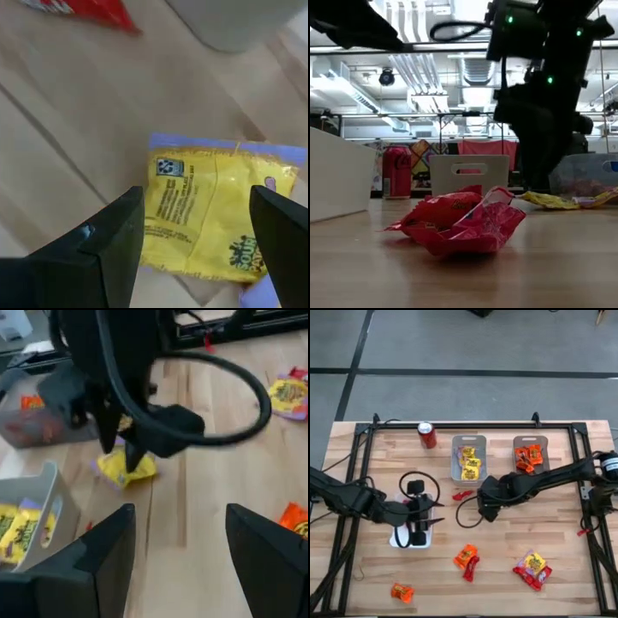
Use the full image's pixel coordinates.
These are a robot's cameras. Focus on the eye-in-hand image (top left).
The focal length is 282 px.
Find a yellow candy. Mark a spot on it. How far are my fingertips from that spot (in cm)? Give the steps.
Where the fingertips would meet: at (206, 201), depth ~ 10.9 cm
Yellow candy: at (211, 214), depth ~ 13.3 cm
Forward = object depth - fingertip depth = 13.3 - 10.9 = 2.4 cm
Right of the fingertips ~ 0.5 cm
Down from the fingertips ~ 1.1 cm
Total distance = sqrt(forward**2 + right**2 + down**2) = sqrt(2.4**2 + 0.5**2 + 1.1**2) = 2.7 cm
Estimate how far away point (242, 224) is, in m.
0.14
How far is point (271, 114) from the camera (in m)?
0.15
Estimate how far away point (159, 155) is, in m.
0.13
